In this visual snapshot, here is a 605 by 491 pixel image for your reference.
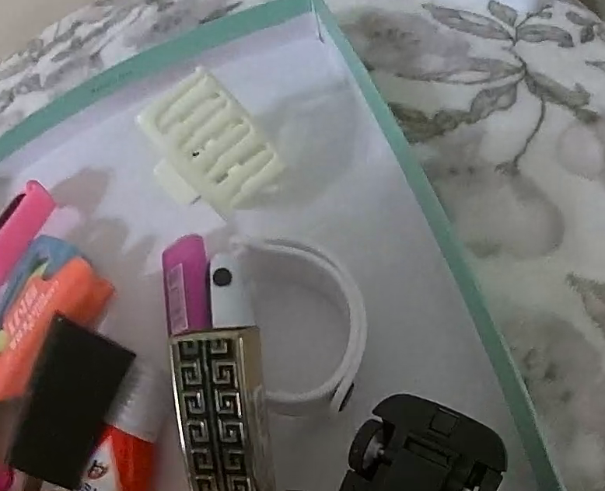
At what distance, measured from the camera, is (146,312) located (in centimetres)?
17.9

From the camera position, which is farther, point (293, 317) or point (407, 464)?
point (293, 317)

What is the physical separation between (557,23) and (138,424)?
0.29 meters

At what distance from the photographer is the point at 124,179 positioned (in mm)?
223

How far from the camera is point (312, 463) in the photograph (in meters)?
0.14

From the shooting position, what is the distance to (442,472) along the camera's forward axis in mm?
87

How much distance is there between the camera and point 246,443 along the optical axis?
0.11 meters

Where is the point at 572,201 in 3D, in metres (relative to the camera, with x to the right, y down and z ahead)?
(0.104, -0.023, 0.168)

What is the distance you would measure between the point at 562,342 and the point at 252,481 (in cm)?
10.9

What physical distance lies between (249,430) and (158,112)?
0.11m

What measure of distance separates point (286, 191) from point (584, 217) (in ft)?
0.39

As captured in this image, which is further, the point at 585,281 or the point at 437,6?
the point at 437,6

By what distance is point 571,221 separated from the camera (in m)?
0.16

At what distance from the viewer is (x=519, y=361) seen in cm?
14.0

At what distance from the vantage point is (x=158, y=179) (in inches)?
8.48

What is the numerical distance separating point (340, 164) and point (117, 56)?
0.21 metres

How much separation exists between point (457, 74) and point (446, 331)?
0.450ft

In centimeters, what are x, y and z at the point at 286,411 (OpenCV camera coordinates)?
(-0.5, 4.7, 13.1)

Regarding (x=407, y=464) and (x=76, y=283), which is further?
(x=76, y=283)

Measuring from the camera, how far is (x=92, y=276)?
0.17m

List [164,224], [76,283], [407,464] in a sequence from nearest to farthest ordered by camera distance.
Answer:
[407,464], [76,283], [164,224]

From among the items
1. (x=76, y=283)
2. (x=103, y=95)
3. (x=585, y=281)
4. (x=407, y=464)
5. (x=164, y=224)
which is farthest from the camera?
(x=103, y=95)

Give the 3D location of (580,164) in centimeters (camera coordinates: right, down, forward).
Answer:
(11.3, -4.1, 17.8)
